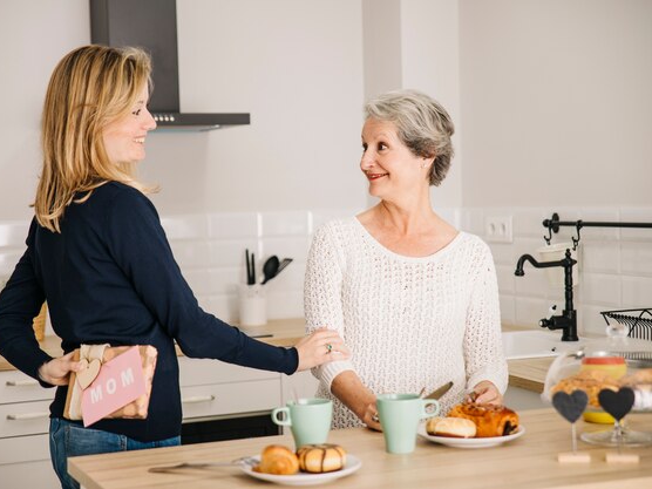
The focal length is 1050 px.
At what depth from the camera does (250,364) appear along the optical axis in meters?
2.04

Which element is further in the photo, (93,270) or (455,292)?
(455,292)

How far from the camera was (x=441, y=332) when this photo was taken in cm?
244

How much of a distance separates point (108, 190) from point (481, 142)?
2533mm

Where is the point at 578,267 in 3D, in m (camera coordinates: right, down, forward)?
(0.87, 0.08, 3.65)

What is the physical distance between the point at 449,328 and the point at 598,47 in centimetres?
153

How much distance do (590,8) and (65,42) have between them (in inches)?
77.1

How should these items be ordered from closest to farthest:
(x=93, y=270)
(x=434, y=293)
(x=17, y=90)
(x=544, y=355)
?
1. (x=93, y=270)
2. (x=434, y=293)
3. (x=544, y=355)
4. (x=17, y=90)

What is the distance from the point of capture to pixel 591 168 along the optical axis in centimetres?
359

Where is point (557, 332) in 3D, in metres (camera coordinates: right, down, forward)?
(0.82, 0.31, 3.76)

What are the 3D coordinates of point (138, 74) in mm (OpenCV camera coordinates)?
(-366, -333, 2057)

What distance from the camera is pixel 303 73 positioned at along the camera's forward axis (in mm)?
4476

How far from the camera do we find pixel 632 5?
3.40 meters

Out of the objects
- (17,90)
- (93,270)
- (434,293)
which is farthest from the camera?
(17,90)

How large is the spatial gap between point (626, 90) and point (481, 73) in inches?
36.4

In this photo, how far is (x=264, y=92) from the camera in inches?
173

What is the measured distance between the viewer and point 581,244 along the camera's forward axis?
363cm

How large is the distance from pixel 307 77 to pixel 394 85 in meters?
0.38

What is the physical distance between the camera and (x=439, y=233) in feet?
8.25

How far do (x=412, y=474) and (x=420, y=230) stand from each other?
0.94 meters

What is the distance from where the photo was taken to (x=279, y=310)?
443 cm

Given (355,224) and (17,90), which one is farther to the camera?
(17,90)

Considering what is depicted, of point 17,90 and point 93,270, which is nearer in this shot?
point 93,270
